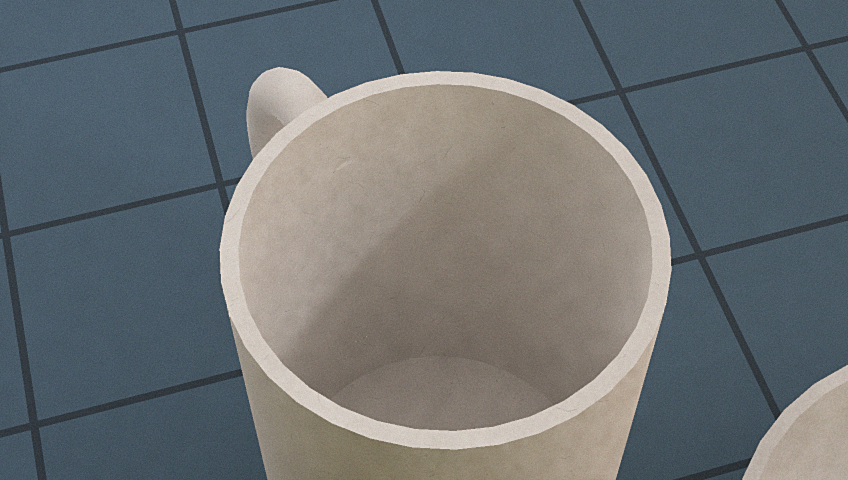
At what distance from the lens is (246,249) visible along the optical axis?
9.02 inches

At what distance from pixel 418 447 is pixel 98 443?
136 millimetres

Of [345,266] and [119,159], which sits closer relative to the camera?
[345,266]

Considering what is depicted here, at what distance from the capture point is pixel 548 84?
1.227 feet

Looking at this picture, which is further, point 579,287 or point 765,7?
point 765,7

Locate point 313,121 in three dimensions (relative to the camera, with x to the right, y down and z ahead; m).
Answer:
(-0.019, -0.020, 0.235)

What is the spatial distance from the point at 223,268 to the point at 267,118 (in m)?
0.062

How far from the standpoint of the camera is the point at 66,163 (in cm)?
35.9

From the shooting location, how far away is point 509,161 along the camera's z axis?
0.835 ft

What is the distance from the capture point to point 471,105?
244mm

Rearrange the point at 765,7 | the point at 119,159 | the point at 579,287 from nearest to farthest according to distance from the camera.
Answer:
the point at 579,287
the point at 119,159
the point at 765,7

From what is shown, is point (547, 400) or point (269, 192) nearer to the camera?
point (269, 192)

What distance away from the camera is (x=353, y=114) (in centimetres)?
24.0

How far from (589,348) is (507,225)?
0.031m

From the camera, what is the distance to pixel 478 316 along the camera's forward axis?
0.305m

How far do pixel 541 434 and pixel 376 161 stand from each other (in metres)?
0.073

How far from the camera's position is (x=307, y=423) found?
0.688ft

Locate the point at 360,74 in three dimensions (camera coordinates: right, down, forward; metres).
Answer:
(-0.018, -0.046, 0.376)

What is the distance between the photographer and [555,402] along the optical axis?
31.3 cm

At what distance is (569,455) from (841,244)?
15.6 cm

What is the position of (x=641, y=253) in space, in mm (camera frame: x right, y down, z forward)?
(37, 2, 230)

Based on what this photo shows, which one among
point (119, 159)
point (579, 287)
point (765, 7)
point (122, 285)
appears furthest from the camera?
point (765, 7)

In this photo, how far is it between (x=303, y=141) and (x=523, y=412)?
0.348ft
